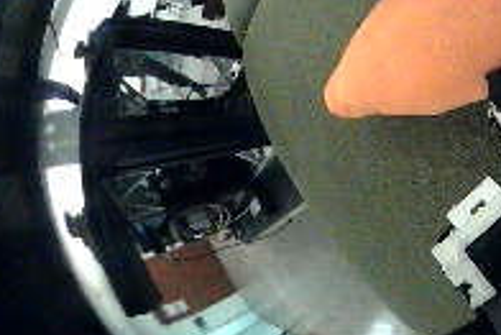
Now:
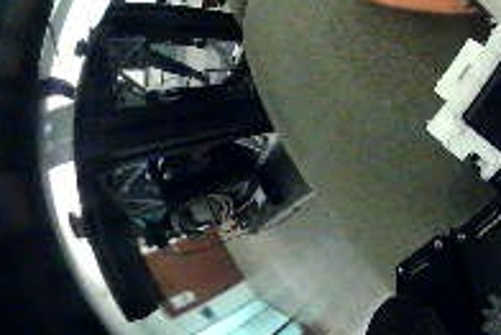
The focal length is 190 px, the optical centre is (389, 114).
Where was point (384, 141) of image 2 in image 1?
[368, 159]
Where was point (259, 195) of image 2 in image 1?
[254, 206]
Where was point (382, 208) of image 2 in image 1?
[367, 216]
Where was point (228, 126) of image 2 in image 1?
[227, 141]
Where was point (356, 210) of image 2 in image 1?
[346, 219]
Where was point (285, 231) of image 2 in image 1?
[279, 242]
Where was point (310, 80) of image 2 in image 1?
[306, 104]
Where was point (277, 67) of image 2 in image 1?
[276, 90]
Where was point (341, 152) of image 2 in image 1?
[332, 167]
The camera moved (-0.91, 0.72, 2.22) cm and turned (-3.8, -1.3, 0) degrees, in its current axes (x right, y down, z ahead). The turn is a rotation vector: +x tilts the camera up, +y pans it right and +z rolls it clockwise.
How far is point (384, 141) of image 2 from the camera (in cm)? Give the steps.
Same point in image 1: (368, 159)
Lens distortion: small
Without the rotation = (368, 159) rotated by (3.8, 1.3, 0) degrees = (373, 146)
Parallax in x = 373 - 384 = -11 px
Pixels from centre = 373 - 389 = -16 px
Depth = (focal length * move right - pixels from centre * move ahead) / parallax = (190 * (-0.91) - (-16) * 2.22) / (-11) = (-172.9 - (-35.52)) / (-11) = -137.38 / (-11) = 12.5 cm
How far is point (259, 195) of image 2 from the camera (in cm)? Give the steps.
Same point in image 1: (254, 206)
Lens distortion: too large to triangulate
Depth ~ 40.8 cm
